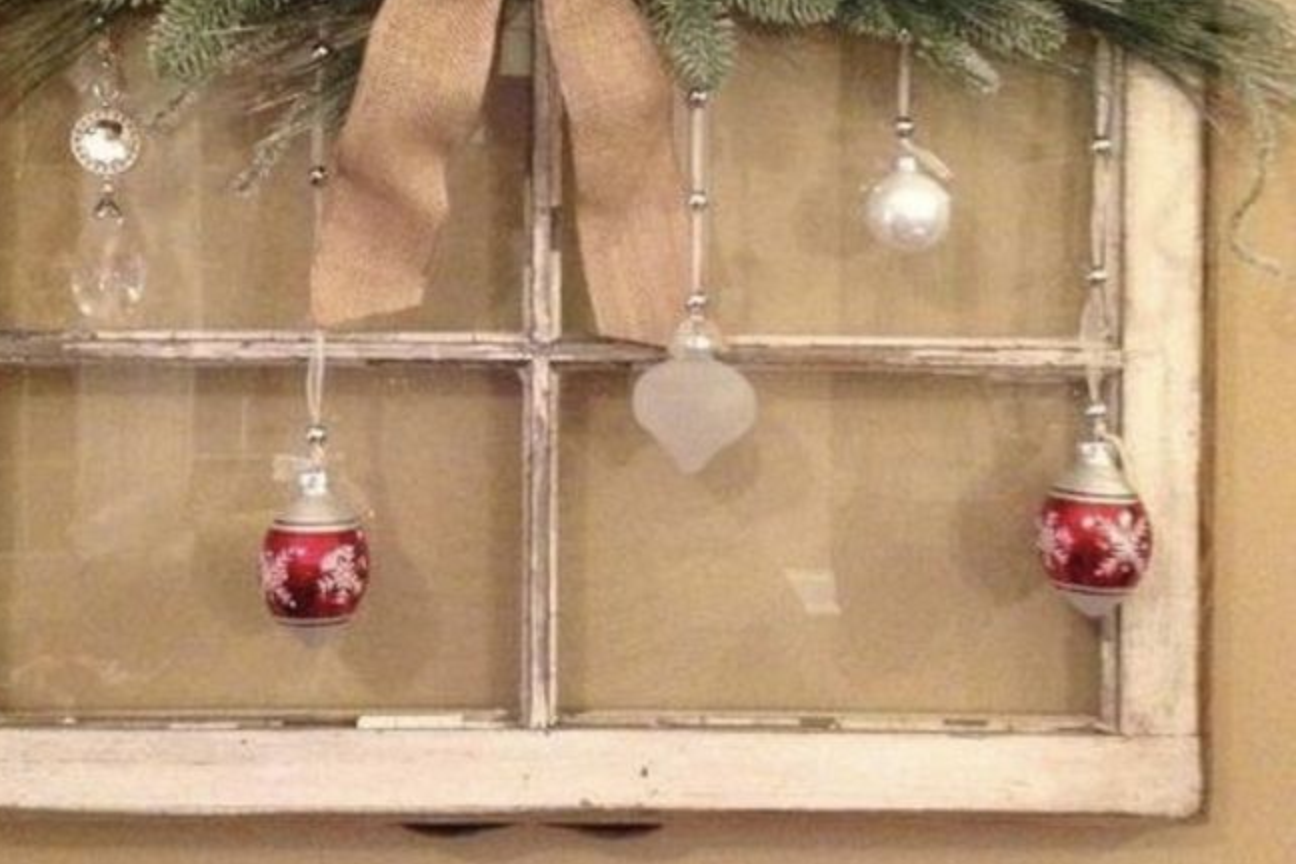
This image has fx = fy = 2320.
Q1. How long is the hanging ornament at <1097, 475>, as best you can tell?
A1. about 0.32m

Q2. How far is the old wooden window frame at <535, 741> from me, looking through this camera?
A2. about 1.34m

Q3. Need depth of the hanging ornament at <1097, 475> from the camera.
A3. about 1.31m

